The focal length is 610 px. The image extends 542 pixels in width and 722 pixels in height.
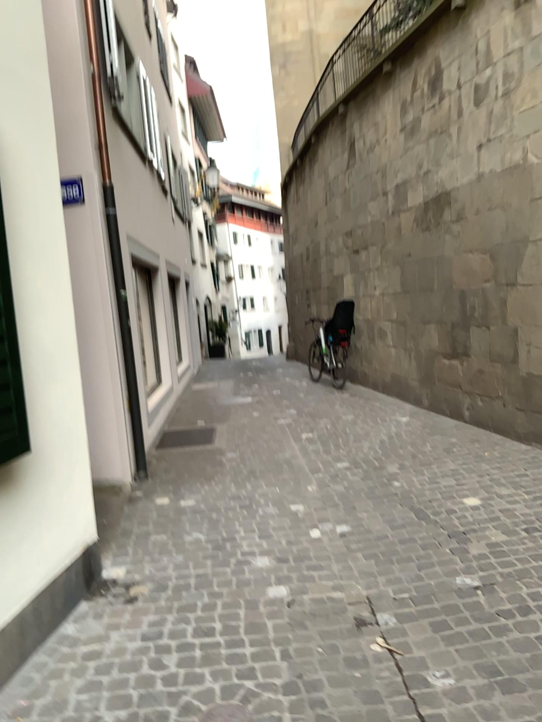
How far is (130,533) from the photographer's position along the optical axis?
13.0ft

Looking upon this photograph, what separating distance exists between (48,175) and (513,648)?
2991 millimetres

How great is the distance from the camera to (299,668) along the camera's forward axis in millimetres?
2453

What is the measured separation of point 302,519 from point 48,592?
176cm

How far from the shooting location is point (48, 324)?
9.73 ft

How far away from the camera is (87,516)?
327 centimetres

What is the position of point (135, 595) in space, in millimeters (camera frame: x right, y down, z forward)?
(-701, 1214, 3113)

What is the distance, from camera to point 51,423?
2.96 meters

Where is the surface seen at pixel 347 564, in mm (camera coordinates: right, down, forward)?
(417, 1139, 3361)

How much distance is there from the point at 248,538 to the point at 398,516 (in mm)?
997

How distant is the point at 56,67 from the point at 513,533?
3.62m

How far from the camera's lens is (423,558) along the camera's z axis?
10.9 ft

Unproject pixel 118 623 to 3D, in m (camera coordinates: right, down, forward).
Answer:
(-0.72, 1.24, 2.84)

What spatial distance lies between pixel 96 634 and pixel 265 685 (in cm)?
87

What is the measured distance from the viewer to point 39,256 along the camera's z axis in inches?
114

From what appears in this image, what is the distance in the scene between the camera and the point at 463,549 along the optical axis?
338 centimetres

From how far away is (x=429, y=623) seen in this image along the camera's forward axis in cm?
271
